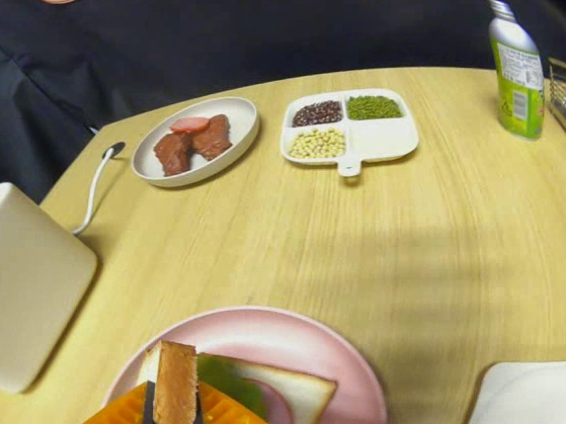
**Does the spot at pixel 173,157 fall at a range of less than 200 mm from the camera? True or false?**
false

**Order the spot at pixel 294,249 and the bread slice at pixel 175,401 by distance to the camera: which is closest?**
the bread slice at pixel 175,401

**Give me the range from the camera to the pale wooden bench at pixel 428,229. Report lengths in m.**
0.269 m

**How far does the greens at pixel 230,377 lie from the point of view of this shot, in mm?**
183 mm

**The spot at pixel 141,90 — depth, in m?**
0.842 m

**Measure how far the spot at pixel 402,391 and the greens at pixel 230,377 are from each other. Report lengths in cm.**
11.7 cm

